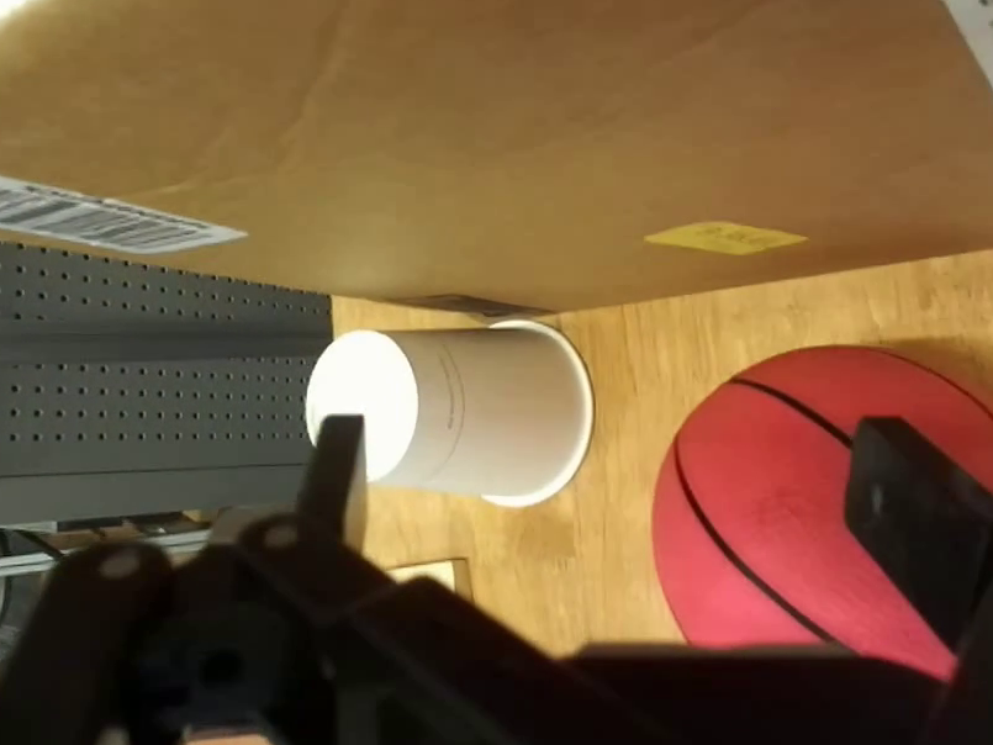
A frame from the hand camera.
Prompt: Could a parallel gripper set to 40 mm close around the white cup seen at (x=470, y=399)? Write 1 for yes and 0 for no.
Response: 0

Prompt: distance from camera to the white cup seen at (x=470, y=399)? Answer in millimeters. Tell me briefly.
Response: It's 356 mm away.

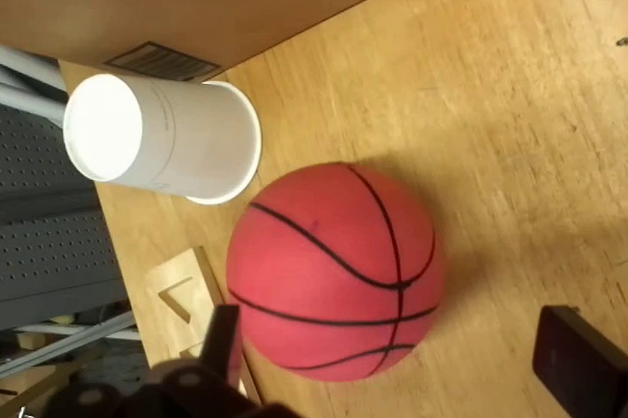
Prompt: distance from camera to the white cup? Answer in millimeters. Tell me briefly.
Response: It's 310 mm away.

